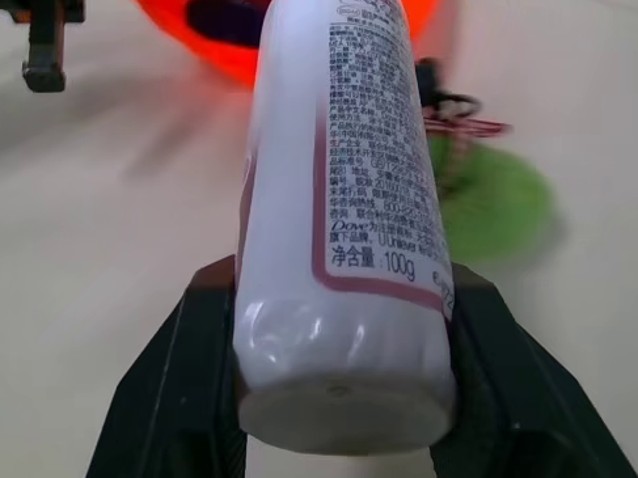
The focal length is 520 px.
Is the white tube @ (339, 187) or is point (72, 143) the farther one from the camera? point (72, 143)
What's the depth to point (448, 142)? 18.8 cm
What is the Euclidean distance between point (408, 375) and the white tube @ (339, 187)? 2.6 cm
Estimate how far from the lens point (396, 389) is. 6.2 cm
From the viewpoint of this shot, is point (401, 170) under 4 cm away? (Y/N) N
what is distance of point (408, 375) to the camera 6.2 cm
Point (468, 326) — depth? 6.8 cm
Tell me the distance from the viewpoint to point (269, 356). 6.2 cm
